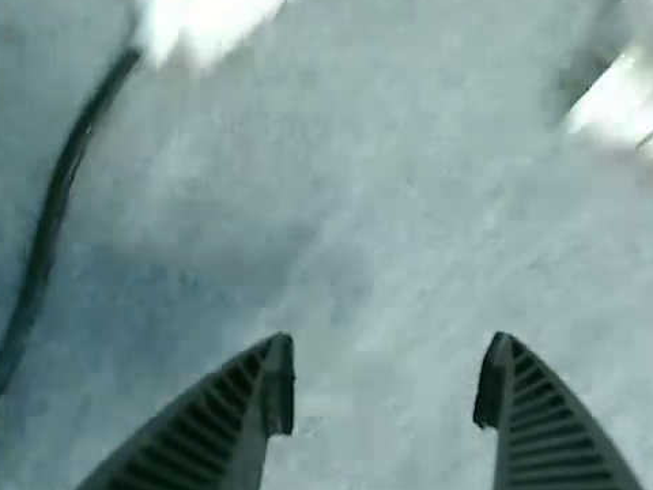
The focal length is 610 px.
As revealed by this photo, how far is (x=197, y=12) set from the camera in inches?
7.03

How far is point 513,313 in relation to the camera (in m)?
0.19

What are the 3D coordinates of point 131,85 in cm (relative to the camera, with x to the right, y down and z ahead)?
(-5.9, -4.9, 19.0)

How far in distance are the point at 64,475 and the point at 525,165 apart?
0.538 ft

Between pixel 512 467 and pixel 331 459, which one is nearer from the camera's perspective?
pixel 512 467

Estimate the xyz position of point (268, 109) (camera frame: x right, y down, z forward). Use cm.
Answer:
(-1.8, -4.3, 19.3)

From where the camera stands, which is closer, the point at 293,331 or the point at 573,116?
the point at 293,331

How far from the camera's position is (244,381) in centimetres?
11.4

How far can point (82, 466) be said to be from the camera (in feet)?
0.55

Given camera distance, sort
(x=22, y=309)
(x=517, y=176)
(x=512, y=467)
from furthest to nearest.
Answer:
(x=517, y=176)
(x=22, y=309)
(x=512, y=467)

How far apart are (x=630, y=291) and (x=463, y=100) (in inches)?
3.25

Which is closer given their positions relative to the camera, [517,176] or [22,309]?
[22,309]

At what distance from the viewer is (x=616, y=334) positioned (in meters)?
0.19

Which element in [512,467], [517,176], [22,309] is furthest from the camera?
[517,176]

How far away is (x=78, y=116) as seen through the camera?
0.18 metres

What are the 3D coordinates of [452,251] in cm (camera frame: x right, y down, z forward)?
(4.0, 0.2, 19.1)

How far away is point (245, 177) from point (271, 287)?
0.04 meters

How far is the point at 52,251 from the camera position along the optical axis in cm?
17.6

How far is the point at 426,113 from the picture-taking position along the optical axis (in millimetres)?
199

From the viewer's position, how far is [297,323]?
0.18 metres

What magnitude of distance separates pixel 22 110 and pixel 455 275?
0.14 meters

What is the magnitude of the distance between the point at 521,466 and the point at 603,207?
0.13 meters

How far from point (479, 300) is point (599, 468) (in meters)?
0.10
